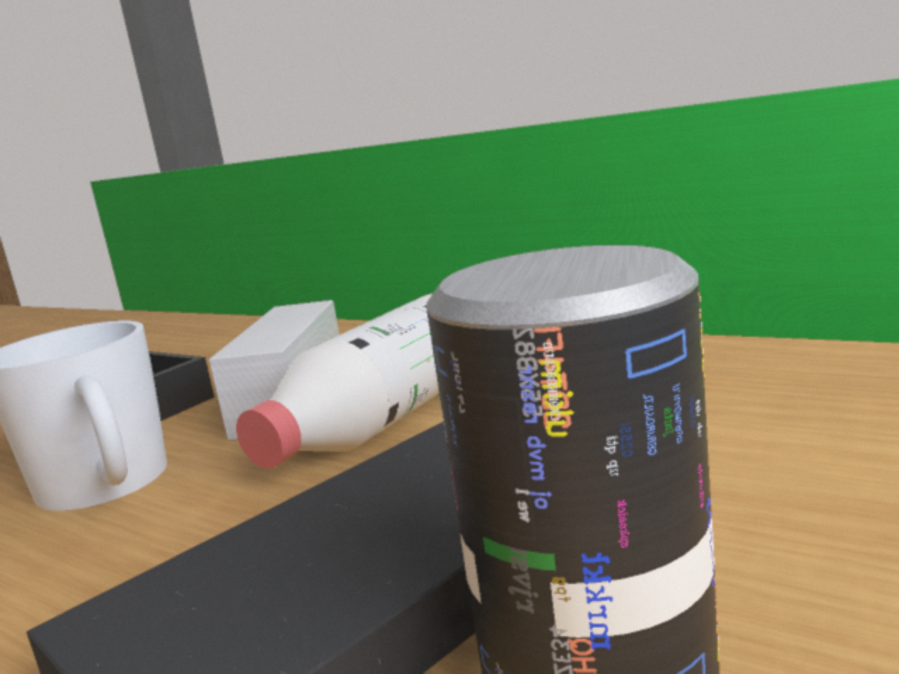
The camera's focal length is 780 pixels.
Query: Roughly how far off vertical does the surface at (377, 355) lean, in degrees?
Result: 42 degrees.
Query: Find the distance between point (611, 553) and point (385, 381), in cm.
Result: 23.9cm.
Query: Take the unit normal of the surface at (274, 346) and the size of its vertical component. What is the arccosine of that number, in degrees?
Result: 1 degree.
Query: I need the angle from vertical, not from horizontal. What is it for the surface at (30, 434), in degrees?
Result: 4 degrees.
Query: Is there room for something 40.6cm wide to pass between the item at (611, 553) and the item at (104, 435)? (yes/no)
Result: No.
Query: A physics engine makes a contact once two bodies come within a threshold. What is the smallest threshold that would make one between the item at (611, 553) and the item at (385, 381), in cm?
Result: 15.3cm.
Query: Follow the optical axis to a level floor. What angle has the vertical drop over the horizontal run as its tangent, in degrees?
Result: 16 degrees.
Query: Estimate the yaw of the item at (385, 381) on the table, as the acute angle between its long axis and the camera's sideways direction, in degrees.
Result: 57 degrees.
